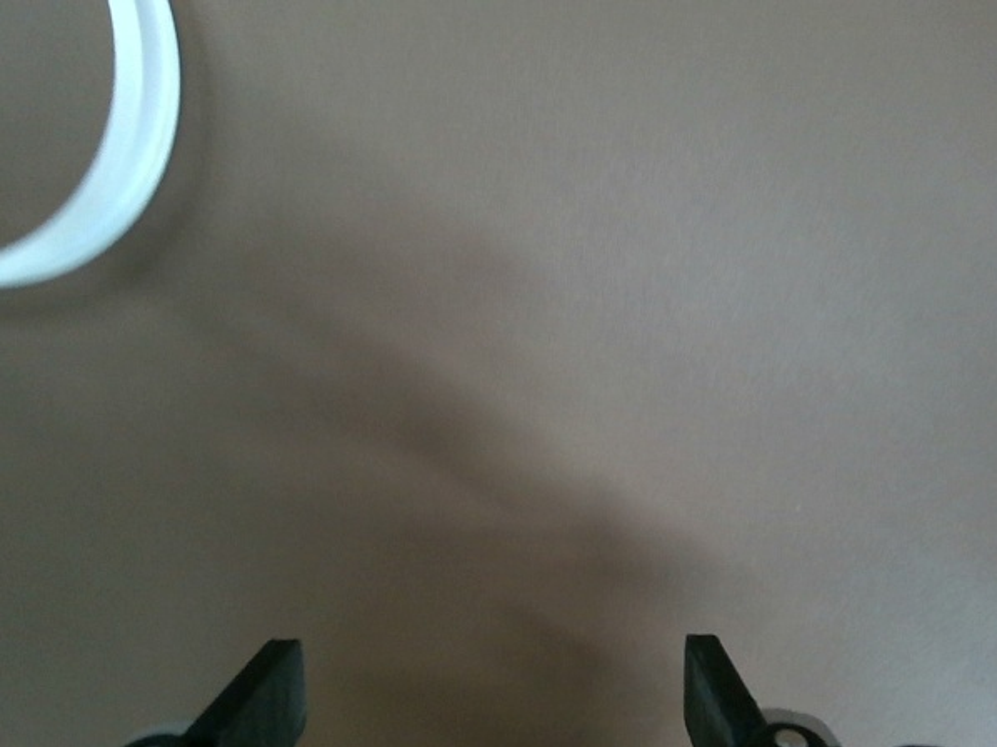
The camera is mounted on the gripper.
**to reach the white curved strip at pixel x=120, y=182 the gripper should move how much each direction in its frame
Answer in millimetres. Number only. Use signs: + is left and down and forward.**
(123, -130, 51)

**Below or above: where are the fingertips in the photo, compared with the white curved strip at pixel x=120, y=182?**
below

